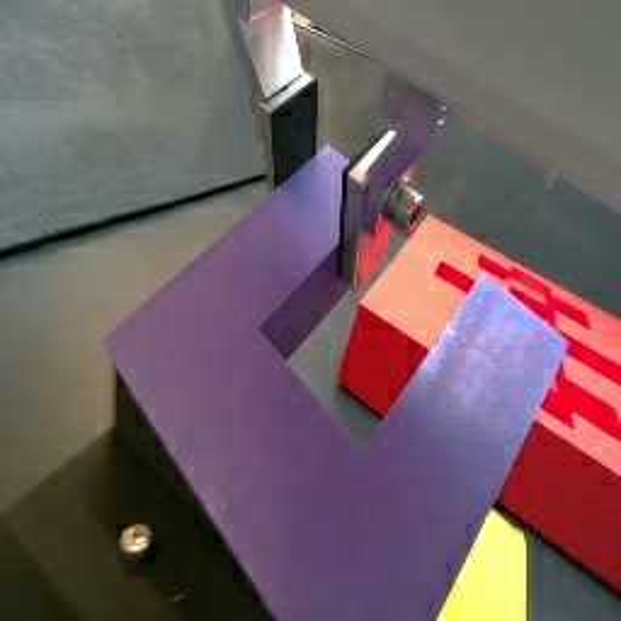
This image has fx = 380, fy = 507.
How far away does the point at column 59, row 406 sit from the point where this was shot? Use a full sentence.
The distance between the lens and the point at column 59, row 406 is 19.6 cm.
How far is the point at column 151, row 491 from the point at column 498, row 401? Use a full sentence.
The point at column 151, row 491 and the point at column 498, row 401 are 15.3 cm apart.
How much more depth does the point at column 93, row 285 have than the point at column 382, row 173? Use a full sentence.
Subtracting the depth of the point at column 382, row 173 from that of the point at column 93, row 285 gives 10.5 cm.
Report the depth value at the point at column 78, row 171. Use a full sentence.
The depth at the point at column 78, row 171 is 30.7 cm.
Could you check which is nearer to the camera, the point at column 71, row 268 or the point at column 151, row 491? Use a full sentence.
Of the point at column 71, row 268 and the point at column 151, row 491, the shallower in depth is the point at column 151, row 491.
How far from the camera would you say the point at column 498, row 401 is? Use a full sentence.
The camera is separated from the point at column 498, row 401 by 15.0 cm.
